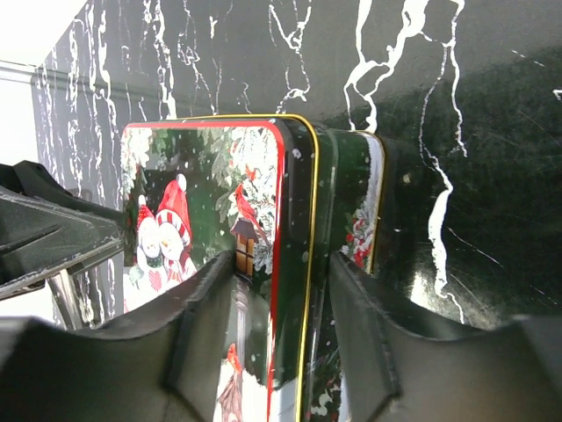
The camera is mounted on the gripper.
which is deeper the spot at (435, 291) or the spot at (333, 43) spot at (333, 43)
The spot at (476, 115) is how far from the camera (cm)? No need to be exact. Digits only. 14
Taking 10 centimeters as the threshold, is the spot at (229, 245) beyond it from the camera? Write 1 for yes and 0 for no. 1
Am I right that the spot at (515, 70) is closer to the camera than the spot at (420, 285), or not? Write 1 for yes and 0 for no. 1
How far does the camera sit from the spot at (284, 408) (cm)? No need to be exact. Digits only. 14
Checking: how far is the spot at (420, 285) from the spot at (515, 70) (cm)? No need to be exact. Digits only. 10
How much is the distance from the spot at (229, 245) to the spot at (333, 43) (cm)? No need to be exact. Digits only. 12
